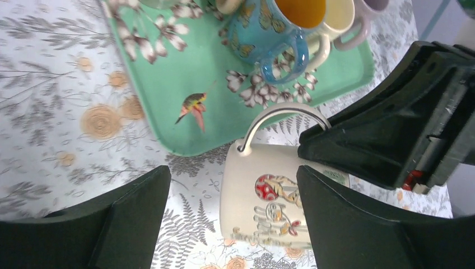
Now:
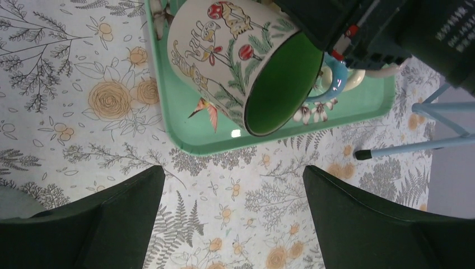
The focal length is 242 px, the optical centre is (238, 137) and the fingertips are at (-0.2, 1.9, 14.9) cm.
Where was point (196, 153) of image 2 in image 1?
[189, 153]
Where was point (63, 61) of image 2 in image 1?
[53, 97]
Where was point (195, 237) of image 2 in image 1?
[208, 235]
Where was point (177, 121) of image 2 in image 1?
[165, 128]
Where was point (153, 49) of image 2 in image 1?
[129, 70]
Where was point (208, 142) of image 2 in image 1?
[198, 142]
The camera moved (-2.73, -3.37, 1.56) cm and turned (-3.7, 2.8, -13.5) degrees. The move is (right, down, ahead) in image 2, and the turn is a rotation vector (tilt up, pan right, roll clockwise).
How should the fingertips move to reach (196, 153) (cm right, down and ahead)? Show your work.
Match in image 1: (189, 153)
Lens distortion: small
Corrected for the turn = (189, 153) rotated by (3.7, -2.8, 13.5) degrees = (176, 124)
Shift in y = 124 - 153 = -29 px
Pixels from centre = 124 - 137 = -13 px
Depth = (focal length * move down - pixels from centre * move ahead) / shift = (242 * (-3.37) - (-13) * 1.56) / (-29) = (-815.54 - (-20.28)) / (-29) = -795.26 / (-29) = 27.4 cm
Right of the camera = (x - centre x) * depth / focal length = (196 - 238) * 27.4 / 242 = -4.8 cm
Down from the camera = (y - centre y) * depth / focal length = (153 - 137) * 27.4 / 242 = 1.8 cm
From the fingertips = (right, down, depth) - fingertips = (-4.8, 1.8, 27.4) - (-0.2, 1.9, 14.9) = (-4.6, -0.1, 12.5) cm
If I closed now, would that point be between the fingertips? no
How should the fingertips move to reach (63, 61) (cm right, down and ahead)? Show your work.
Match in image 1: (53, 97)
Lens distortion: small
Corrected for the turn = (53, 97) rotated by (3.7, -2.8, 13.5) degrees = (47, 33)
Shift in y = 33 - 61 = -28 px
Pixels from centre = 33 - 137 = -104 px
Depth = (focal length * move down - pixels from centre * move ahead) / shift = (242 * (-3.37) - (-104) * 1.56) / (-28) = (-815.54 - (-162.24)) / (-28) = -653.3 / (-28) = 23.3 cm
Right of the camera ~ -17.2 cm
Down from the camera ~ -7.4 cm
From the fingertips = (right, down, depth) - fingertips = (-17.2, -7.4, 23.3) - (-0.2, 1.9, 14.9) = (-17.0, -9.3, 8.4) cm
If I closed now, would that point be between the fingertips? no
